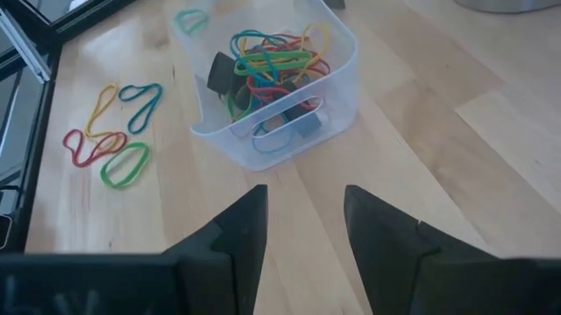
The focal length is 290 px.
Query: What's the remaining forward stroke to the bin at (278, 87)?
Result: 18.1 cm from the fingertips.
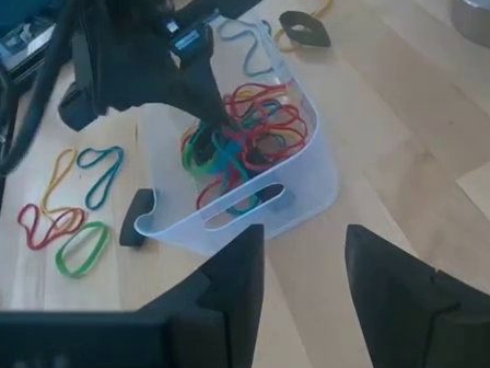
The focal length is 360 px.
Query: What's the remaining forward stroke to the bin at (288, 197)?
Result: 12.6 cm from the fingertips.
